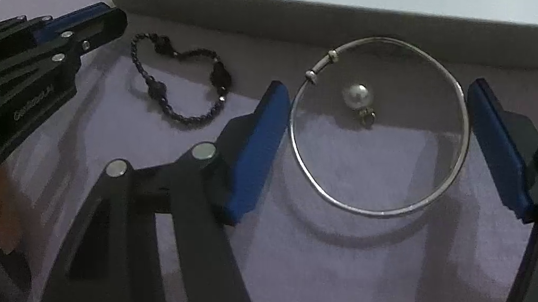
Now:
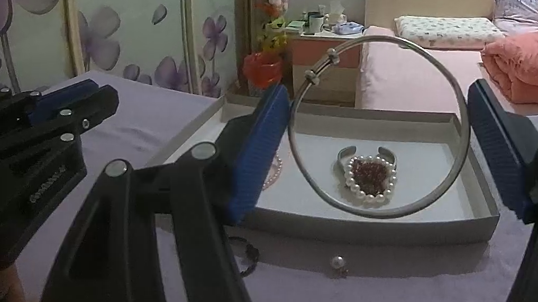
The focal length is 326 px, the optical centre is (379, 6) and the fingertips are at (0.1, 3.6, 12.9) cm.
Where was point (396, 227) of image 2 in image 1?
[468, 26]
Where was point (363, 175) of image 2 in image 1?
out of view
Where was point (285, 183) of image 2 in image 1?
out of view
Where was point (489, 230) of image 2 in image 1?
out of view
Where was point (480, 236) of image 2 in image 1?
out of view
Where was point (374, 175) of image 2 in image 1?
out of view
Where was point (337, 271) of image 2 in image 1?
[356, 115]
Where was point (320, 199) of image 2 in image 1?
out of view
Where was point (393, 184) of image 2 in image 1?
out of view
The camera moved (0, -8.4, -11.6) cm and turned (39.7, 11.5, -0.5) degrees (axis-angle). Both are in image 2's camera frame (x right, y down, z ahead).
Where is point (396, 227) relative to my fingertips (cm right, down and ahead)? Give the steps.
Same point in image 1: (468, 26)
Lens distortion: too large to triangulate
Estimated depth ≈ 20.9 cm
Right of the camera ≈ 1.3 cm
Down from the camera ≈ 17.2 cm
From the fingertips = (right, down, depth) - fingertips = (1.3, 17.2, 20.9) - (0.1, 3.6, 12.9) = (1.2, 13.6, 8.0) cm
Is that point where the fingertips would close? no
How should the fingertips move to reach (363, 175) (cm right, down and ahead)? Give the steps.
Same point in image 1: out of view, so can't triangulate
Estimated depth ≈ 30.1 cm
Right of the camera ≈ -1.6 cm
Down from the camera ≈ 17.4 cm
From the fingertips = (right, down, depth) - fingertips = (-1.6, 17.4, 30.1) - (0.1, 3.6, 12.9) = (-1.7, 13.8, 17.2) cm
Is that point where the fingertips would close? no
